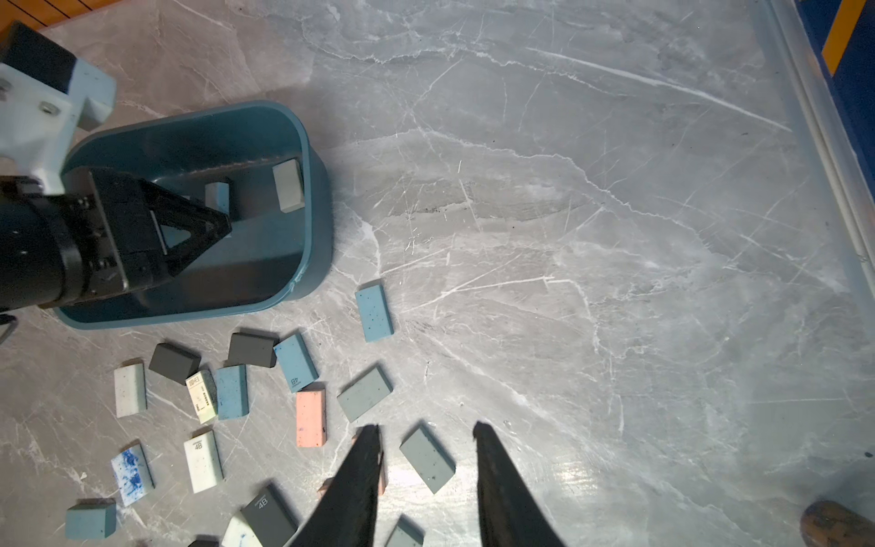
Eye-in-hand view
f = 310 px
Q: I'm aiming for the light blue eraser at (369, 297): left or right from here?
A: Left
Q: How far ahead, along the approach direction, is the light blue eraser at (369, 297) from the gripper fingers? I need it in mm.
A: 178 millimetres
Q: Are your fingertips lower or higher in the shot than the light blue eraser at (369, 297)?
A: Lower
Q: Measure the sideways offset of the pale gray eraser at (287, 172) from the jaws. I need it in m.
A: Left: 0.142 metres
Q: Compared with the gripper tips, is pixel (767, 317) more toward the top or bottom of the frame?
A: Top
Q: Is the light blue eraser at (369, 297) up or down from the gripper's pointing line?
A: Down
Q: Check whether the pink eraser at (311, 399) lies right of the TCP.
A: No
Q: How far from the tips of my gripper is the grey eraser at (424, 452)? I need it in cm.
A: 19.0 centimetres
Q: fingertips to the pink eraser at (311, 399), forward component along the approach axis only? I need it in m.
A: 0.135 metres
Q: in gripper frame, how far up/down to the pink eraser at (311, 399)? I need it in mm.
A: Down: 136 millimetres
